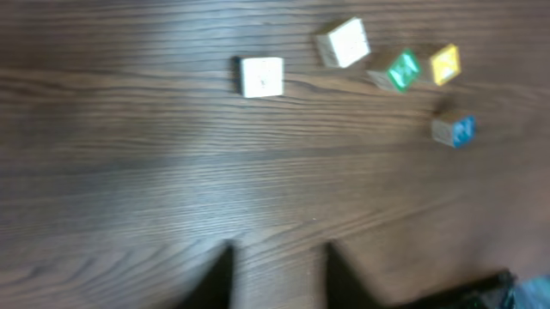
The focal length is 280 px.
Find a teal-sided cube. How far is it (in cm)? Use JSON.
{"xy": [453, 125], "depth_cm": 31.1}
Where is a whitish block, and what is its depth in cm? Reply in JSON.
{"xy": [342, 42], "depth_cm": 22.6}
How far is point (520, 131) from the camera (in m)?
0.41
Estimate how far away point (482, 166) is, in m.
0.41
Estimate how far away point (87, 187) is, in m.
0.23
